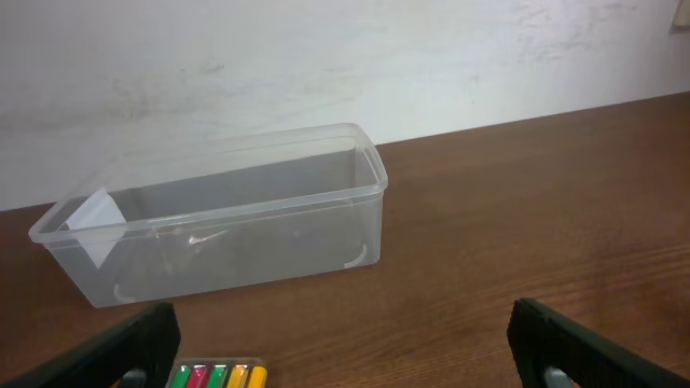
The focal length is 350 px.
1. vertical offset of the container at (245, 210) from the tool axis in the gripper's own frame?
down 0.072 m
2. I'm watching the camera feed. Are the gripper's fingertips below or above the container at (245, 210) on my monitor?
below
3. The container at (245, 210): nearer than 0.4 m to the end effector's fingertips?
yes
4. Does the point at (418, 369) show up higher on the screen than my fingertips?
no
